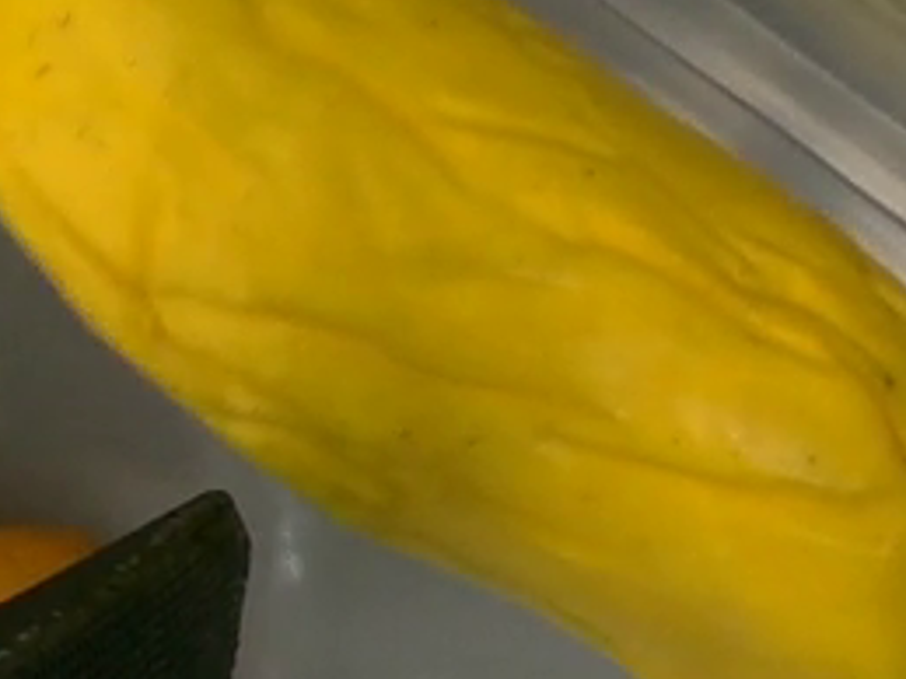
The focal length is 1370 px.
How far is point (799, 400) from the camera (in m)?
0.107
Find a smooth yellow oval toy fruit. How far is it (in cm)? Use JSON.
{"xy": [498, 309], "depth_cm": 10.4}
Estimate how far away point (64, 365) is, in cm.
14.8
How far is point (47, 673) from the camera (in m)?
0.100
